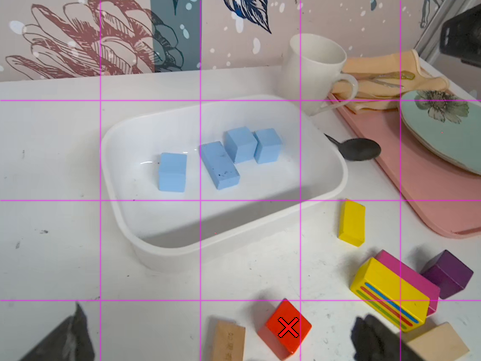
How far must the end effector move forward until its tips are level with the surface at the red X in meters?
About 0.089 m

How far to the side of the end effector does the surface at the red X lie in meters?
Right 0.057 m

